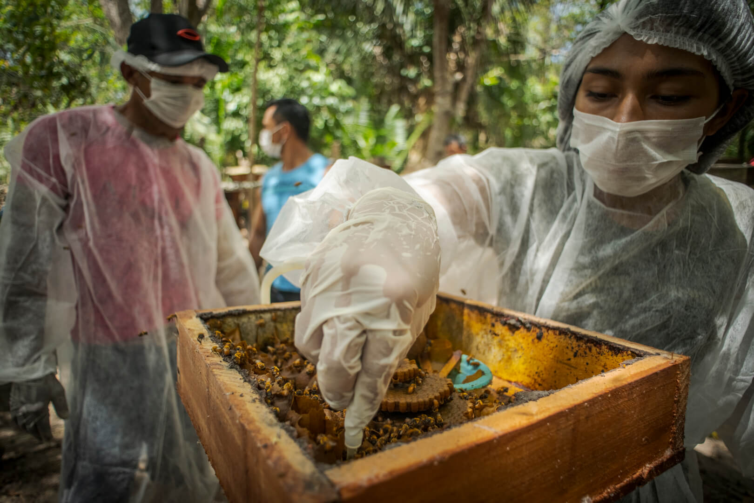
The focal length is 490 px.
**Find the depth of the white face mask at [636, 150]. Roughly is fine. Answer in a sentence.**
From the look of it, the white face mask at [636, 150] is 22 inches from the camera.

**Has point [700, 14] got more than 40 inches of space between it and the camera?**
no

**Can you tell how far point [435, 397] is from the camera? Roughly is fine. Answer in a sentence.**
Measured from the camera, point [435, 397] is 19 inches away.

